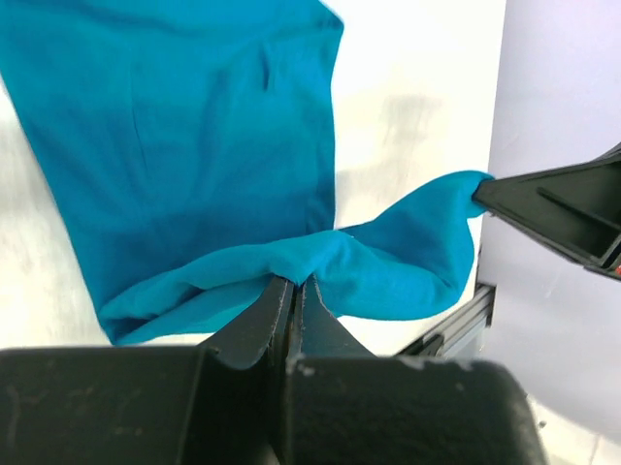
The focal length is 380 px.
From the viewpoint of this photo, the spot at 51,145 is 21.2 cm away.
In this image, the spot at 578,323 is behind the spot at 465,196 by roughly 43.4 cm.
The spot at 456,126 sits 53.4 cm from the camera.
